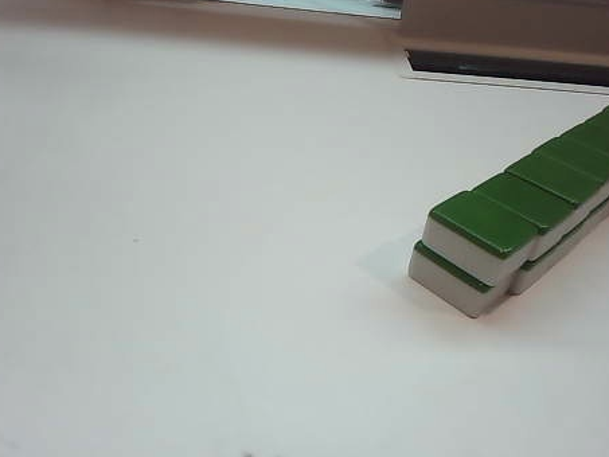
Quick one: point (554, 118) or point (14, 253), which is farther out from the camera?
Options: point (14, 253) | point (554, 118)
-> point (554, 118)
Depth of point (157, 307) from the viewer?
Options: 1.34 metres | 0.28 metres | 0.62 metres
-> 0.28 metres
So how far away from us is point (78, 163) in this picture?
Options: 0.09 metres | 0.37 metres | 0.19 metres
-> 0.37 metres
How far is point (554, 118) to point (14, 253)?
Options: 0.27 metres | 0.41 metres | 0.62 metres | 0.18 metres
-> 0.41 metres
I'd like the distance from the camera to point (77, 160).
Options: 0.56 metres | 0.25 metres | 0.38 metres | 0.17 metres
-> 0.38 metres
